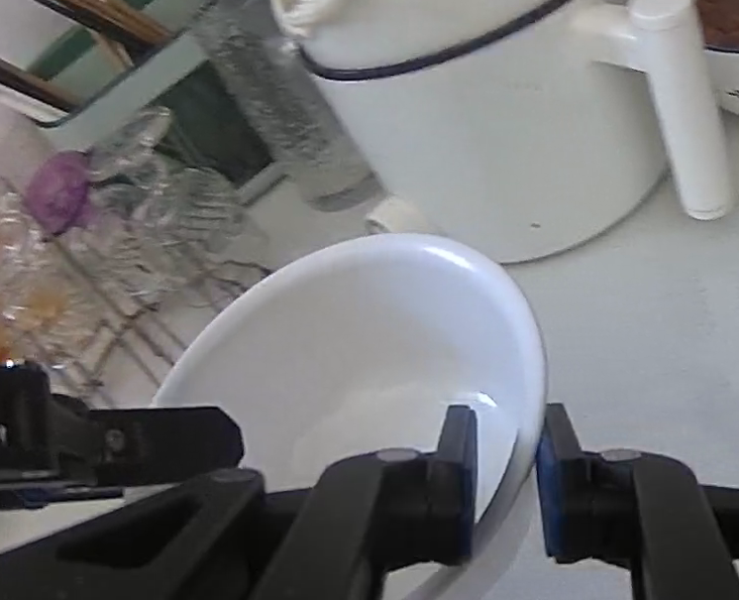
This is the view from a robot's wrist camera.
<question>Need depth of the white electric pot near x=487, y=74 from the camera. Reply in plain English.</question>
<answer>It's about 29.2 centimetres away.</answer>
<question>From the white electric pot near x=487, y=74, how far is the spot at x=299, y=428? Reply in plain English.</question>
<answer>I'd say 16.6 centimetres.</answer>
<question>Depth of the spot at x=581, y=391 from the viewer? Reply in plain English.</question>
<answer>It's 31.3 centimetres away.</answer>
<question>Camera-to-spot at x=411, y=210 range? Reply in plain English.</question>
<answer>37.5 centimetres or so.</answer>
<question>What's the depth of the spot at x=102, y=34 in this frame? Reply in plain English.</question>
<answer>About 47.9 centimetres from the camera.</answer>
